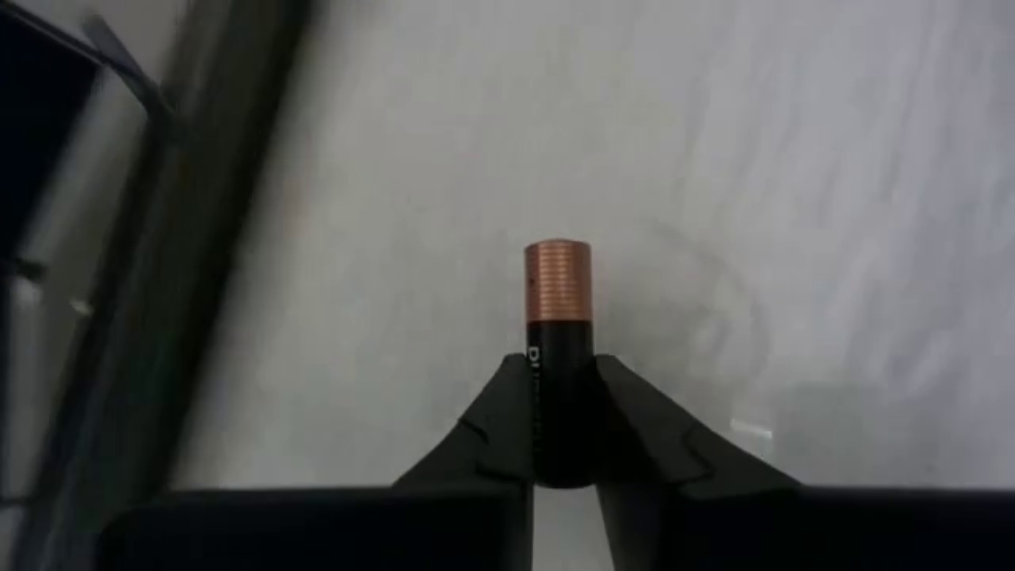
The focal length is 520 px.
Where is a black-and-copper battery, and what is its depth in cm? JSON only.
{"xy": [559, 259], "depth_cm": 9.5}
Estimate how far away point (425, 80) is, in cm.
13.2
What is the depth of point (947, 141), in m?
0.105
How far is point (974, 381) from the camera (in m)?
0.100
